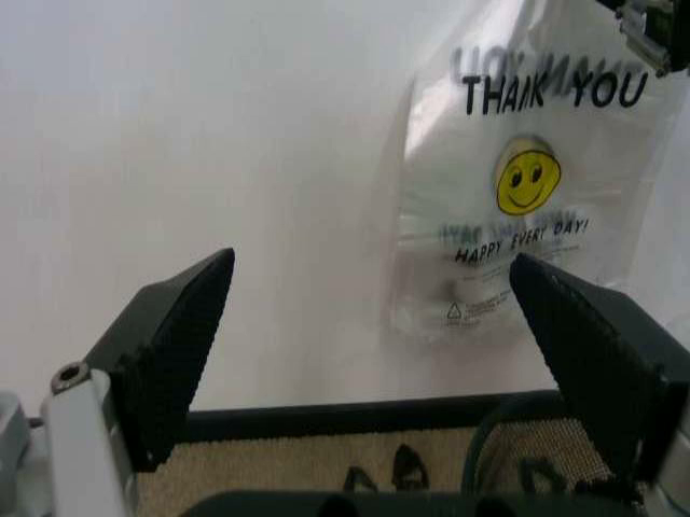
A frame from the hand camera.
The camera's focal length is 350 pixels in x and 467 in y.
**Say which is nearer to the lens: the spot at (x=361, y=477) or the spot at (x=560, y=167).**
spot at (x=560, y=167)

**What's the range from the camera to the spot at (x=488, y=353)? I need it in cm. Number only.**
57.1

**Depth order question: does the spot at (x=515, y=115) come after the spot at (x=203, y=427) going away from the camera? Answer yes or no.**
no

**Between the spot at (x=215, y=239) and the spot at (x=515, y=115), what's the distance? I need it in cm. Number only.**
38.5

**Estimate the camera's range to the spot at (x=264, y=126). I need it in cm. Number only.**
41.0

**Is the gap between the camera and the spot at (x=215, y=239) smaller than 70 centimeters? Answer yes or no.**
yes

